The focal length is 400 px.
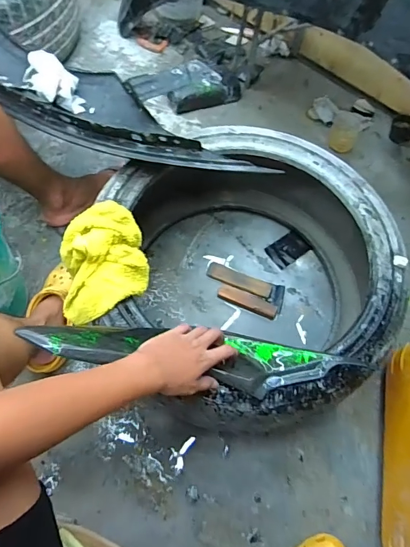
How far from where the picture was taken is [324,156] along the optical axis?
2.656 ft

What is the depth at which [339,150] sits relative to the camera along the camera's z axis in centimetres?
111.6

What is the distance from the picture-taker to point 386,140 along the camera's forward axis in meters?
1.18

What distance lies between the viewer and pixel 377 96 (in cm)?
122.5

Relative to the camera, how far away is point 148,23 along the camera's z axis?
133.5 centimetres

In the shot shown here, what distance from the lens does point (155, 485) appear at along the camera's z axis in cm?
72.9

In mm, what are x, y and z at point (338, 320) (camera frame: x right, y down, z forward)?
(291, 102, 871)

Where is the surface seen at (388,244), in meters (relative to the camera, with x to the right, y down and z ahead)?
(0.336, -0.052, 0.726)

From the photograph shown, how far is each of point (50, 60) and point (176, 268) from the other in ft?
1.67

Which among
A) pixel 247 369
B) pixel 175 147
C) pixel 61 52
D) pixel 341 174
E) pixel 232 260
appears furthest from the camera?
pixel 61 52

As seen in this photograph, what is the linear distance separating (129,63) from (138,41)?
0.10 meters

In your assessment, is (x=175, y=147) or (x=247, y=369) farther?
(x=175, y=147)

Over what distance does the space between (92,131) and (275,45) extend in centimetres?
83.9

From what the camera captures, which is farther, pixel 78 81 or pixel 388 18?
pixel 78 81

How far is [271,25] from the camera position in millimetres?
1244

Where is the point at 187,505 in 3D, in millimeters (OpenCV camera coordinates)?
(-31, 418, 718)

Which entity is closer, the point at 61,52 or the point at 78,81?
the point at 78,81

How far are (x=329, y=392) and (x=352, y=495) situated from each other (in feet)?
0.92

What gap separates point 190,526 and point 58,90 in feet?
2.84

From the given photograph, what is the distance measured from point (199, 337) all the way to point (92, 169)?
0.69m

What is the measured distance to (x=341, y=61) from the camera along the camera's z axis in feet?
4.01

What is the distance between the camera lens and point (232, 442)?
30.00 inches

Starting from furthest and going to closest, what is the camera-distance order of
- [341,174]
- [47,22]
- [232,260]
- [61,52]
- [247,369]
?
[61,52] > [47,22] > [232,260] > [341,174] > [247,369]
